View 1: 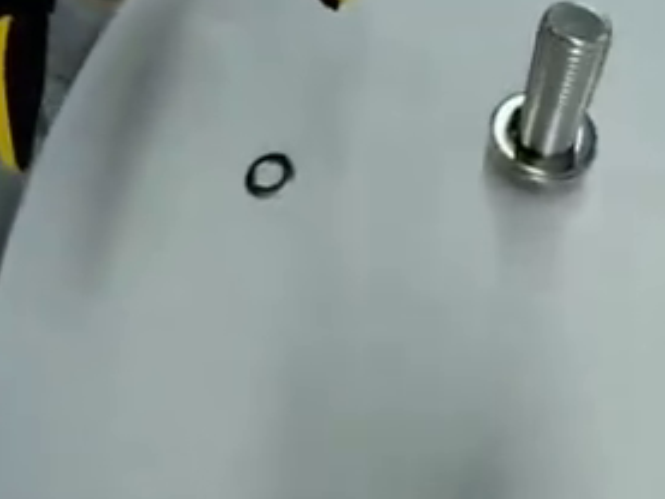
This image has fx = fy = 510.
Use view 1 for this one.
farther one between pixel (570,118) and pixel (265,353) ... Pixel (265,353).
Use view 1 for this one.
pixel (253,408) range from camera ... 6.0 inches.
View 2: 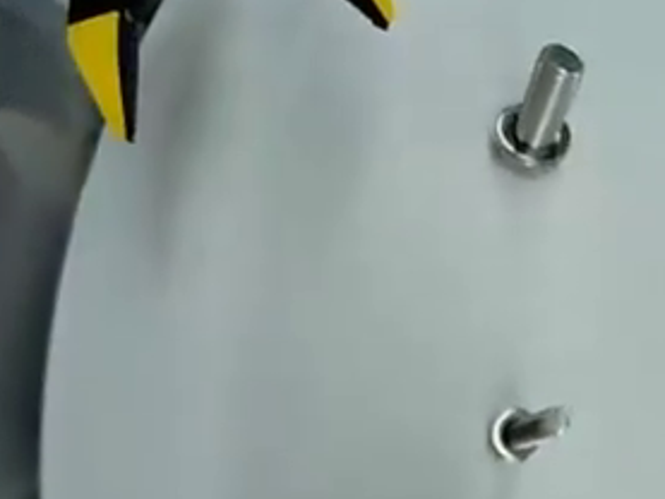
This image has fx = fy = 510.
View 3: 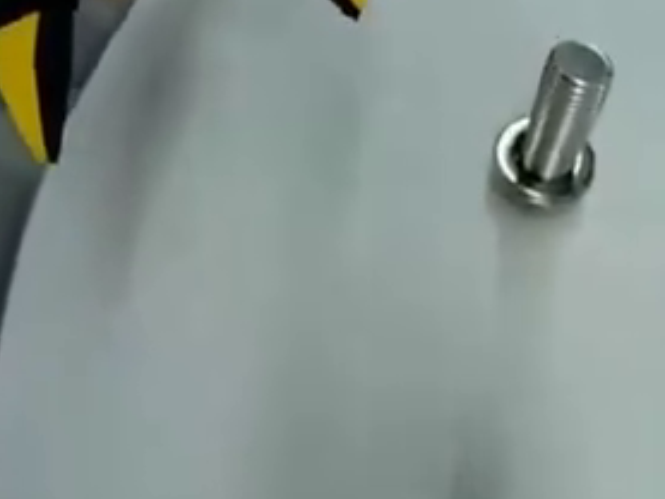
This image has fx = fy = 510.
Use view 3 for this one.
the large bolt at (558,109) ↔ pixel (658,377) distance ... 3.8 inches.
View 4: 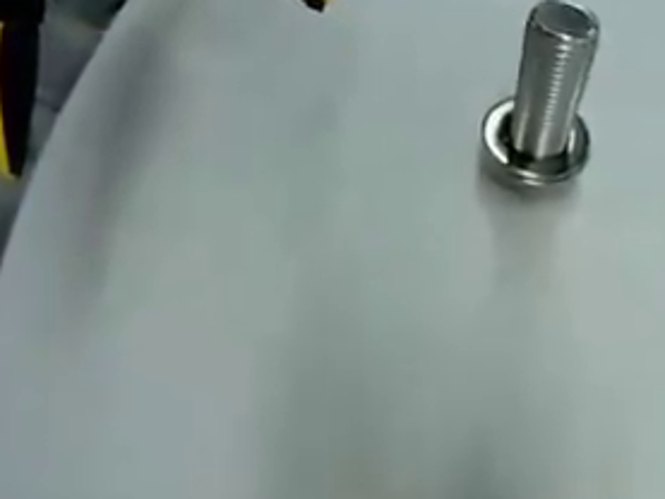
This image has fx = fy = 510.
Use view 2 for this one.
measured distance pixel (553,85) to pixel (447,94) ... 3.1 inches.
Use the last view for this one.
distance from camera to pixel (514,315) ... 5.7 inches.
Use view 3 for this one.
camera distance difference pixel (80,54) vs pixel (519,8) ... 2.2 inches.
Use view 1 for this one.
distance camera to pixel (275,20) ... 8.9 inches.
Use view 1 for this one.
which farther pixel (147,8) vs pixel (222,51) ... Pixel (147,8).
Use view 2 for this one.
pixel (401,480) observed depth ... 7.0 inches.
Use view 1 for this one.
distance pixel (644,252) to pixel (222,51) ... 7.8 inches.
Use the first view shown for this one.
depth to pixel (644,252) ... 5.7 inches.
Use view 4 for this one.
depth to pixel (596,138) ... 6.6 inches.
